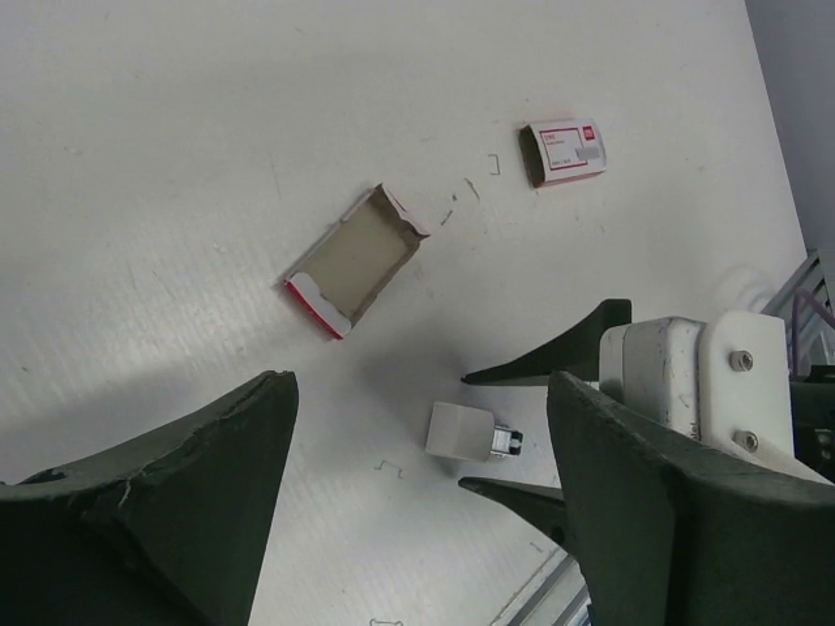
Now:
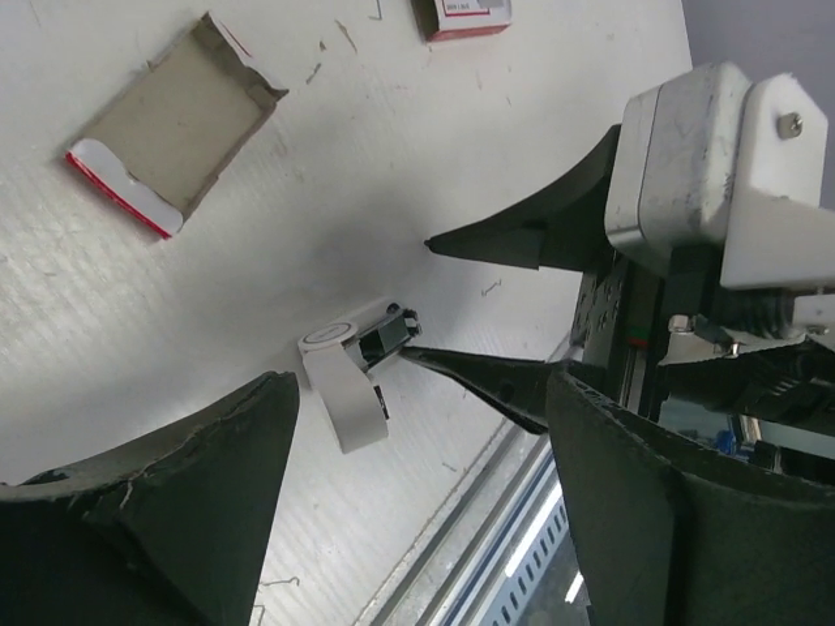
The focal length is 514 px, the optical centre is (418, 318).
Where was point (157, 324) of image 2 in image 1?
[324, 400]
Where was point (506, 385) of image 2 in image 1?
moved
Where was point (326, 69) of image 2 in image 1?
[456, 214]
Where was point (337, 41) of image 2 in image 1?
[465, 193]
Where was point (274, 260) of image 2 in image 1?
[408, 357]
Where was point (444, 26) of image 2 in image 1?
[549, 178]
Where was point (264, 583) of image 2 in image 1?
[375, 621]
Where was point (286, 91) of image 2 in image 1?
[428, 235]
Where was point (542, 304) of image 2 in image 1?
hidden
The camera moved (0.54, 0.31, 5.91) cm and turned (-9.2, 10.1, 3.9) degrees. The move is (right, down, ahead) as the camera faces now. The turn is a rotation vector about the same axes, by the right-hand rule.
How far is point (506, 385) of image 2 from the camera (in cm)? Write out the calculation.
Same point in image 1: it moved, so can't triangulate
Depth by eye ≈ 19.7 cm
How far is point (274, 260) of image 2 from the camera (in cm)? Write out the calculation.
Same point in image 1: (408, 357)
Lens distortion: small
Without the rotation = (408, 357) rotated by (9.2, -10.1, -3.9) degrees = (316, 278)
Parallax in x = 316 - 274 = 42 px
Pixels from centre = 316 - 418 = -102 px
Depth = (focal length * move right - pixels from centre * move ahead) / parallax = (514 * 0.54 - (-102) * 5.91) / 42 = (277.56 - (-602.82)) / 42 = 880.38 / 42 = 21.0 cm
